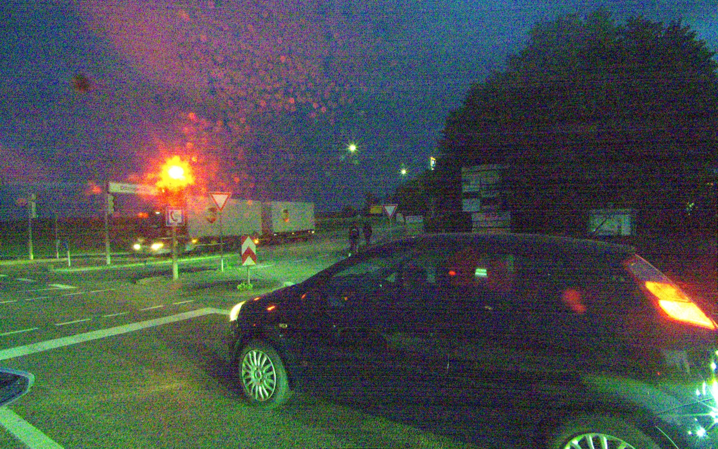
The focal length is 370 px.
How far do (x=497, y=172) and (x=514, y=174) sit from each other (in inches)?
136

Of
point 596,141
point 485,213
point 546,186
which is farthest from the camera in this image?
point 485,213

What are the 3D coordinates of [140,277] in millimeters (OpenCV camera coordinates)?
(-7627, 1556, 12780)

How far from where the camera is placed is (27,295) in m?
9.14

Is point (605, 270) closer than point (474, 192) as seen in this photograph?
Yes

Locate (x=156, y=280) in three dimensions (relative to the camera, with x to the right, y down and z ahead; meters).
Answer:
(-6.48, 1.49, 11.74)

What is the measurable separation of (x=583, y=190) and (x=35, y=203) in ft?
98.2

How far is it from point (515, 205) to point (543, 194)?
198 cm

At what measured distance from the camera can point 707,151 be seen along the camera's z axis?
17.1 meters

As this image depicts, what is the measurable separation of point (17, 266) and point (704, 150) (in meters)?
33.0

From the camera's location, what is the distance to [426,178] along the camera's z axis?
2748cm

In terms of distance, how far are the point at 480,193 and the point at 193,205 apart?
2102cm

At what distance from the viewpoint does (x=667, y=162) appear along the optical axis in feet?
64.0

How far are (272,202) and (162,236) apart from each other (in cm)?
1159

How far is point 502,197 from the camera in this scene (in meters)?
24.9

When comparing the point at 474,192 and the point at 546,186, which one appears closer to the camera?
the point at 546,186

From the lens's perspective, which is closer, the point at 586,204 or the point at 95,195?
the point at 95,195

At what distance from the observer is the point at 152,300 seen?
842 centimetres

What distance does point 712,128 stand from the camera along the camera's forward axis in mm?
17053

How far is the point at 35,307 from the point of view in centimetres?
763

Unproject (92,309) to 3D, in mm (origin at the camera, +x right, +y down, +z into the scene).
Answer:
(-5337, 1508, 7334)

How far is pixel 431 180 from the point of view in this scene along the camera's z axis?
89.8 ft

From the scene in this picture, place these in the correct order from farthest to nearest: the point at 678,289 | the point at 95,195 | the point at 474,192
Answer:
the point at 474,192
the point at 95,195
the point at 678,289
